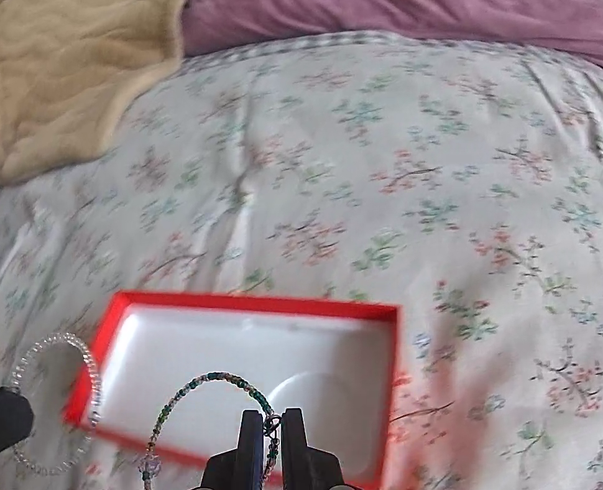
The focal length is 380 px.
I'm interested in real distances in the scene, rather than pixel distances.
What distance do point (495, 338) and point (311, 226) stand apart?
0.533ft

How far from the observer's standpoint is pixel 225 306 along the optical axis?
0.721 feet

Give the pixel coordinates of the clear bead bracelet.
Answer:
(60, 342)

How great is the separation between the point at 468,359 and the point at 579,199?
18.8 cm

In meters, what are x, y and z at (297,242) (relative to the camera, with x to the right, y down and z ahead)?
(-0.003, -0.002, 0.299)

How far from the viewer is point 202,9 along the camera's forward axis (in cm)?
53.4

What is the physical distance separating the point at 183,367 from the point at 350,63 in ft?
1.20

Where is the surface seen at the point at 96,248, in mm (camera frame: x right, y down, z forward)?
(-204, -4, 345)

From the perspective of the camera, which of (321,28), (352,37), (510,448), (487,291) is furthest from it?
(321,28)

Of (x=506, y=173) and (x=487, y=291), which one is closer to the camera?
(x=487, y=291)

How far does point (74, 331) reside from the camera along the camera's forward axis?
0.28m

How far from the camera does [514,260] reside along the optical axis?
0.25 metres

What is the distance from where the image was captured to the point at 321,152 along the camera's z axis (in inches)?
13.80

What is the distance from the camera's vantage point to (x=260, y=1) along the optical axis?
1.685 ft

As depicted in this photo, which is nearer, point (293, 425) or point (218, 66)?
point (293, 425)

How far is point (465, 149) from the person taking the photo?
0.32 meters

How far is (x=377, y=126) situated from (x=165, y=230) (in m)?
0.22

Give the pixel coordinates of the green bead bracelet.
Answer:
(210, 380)

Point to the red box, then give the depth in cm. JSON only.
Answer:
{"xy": [247, 300], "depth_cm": 21.2}

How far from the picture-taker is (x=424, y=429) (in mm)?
197
